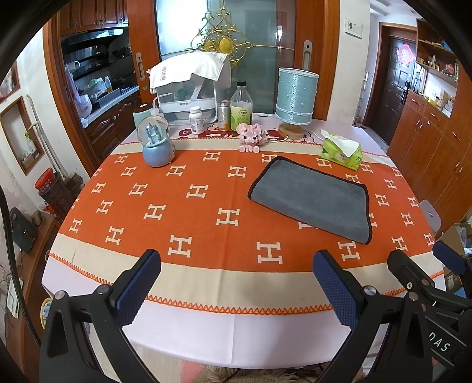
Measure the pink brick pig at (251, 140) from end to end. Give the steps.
True size ≈ 8.5 cm
Endpoints: (251, 124), (251, 152)
Size in pixels = 152 − 124 = 28 px
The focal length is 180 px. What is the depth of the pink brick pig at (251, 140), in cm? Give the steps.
Distance = focal length × true size ÷ size in pixels = 180 × 8.5 ÷ 28 = 54.6 cm
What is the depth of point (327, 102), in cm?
68.9
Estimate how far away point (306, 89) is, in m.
0.461
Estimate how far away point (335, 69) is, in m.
0.554
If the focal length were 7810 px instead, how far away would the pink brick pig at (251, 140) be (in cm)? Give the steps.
Distance = focal length × true size ÷ size in pixels = 7810 × 8.5 ÷ 28 = 2370.9 cm
